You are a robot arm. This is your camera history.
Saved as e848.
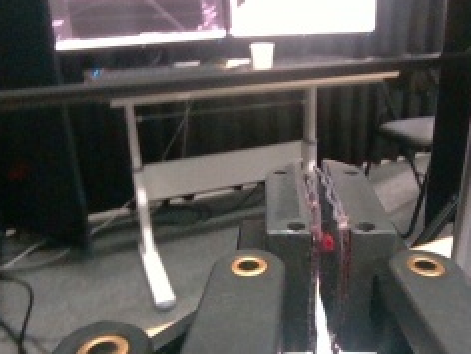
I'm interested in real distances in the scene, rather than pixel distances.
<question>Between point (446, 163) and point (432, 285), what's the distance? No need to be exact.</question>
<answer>Roughly 164 cm</answer>
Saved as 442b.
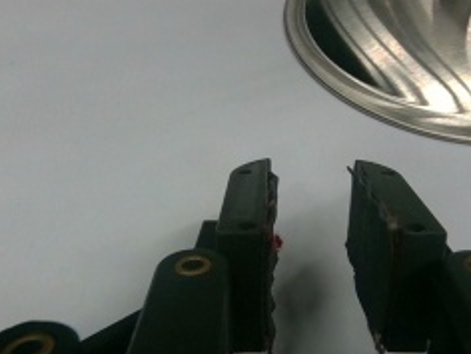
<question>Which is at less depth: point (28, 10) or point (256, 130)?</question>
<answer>Point (256, 130)</answer>
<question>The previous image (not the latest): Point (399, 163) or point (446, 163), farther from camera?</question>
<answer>Point (399, 163)</answer>
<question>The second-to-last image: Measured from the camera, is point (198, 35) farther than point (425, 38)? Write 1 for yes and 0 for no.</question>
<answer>0</answer>
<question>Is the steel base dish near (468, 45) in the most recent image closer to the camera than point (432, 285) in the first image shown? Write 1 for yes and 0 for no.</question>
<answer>0</answer>
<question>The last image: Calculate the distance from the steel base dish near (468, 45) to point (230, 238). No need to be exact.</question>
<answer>Roughly 14 cm</answer>
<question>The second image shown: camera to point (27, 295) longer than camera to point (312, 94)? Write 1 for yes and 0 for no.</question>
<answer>0</answer>
